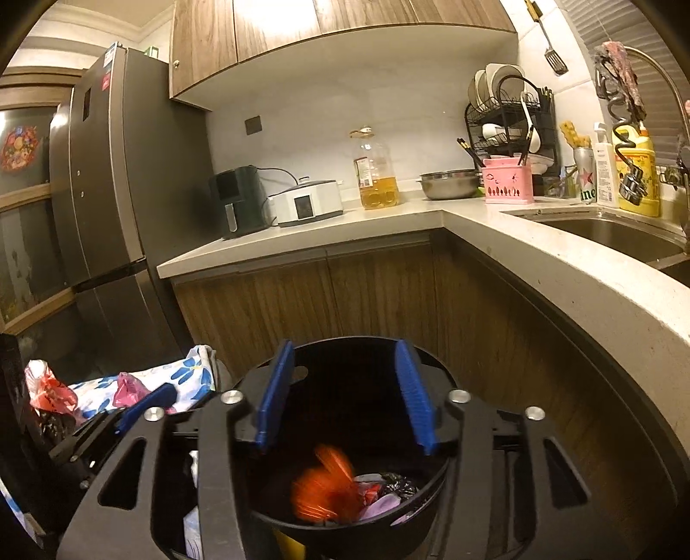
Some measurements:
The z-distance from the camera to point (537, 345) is 27 cm.
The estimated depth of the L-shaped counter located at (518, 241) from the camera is 26 cm.
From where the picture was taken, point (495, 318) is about 43 cm away.
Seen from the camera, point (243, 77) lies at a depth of 86 cm.
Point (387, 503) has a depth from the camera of 27 cm.
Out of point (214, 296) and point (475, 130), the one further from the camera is point (475, 130).
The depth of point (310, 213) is 93 cm.
